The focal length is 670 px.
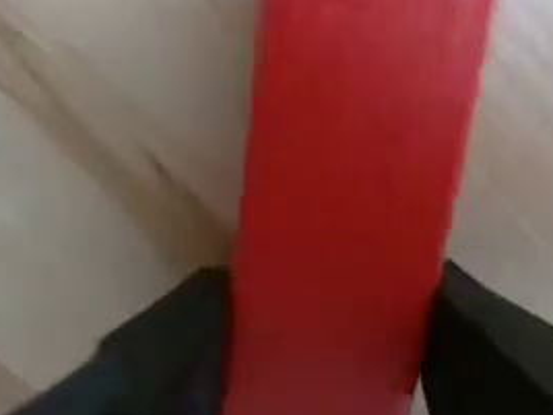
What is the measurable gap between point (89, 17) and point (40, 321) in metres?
0.046

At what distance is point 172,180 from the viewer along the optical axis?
0.090 meters

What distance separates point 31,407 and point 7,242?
0.127ft

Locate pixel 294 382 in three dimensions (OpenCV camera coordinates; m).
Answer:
(0.002, 0.024, 0.094)

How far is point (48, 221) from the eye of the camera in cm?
9.3

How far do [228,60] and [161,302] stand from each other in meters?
0.033

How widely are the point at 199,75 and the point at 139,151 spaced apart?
0.044ft

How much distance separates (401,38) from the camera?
78 mm

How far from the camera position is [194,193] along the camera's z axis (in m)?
0.091

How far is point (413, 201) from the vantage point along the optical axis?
8.5 centimetres

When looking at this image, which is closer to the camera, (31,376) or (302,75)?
(302,75)

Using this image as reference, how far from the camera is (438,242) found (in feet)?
0.286

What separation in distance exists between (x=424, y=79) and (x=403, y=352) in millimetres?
37

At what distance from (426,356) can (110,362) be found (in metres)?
0.047

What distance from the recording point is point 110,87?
0.281 ft

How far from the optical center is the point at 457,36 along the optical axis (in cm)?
7.8

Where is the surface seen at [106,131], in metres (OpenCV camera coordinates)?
(-0.023, -0.010, 0.088)

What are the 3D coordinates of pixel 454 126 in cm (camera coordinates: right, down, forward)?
(2.2, -1.0, 8.2)

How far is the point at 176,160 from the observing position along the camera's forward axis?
89 mm

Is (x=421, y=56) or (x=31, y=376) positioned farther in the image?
(x=31, y=376)
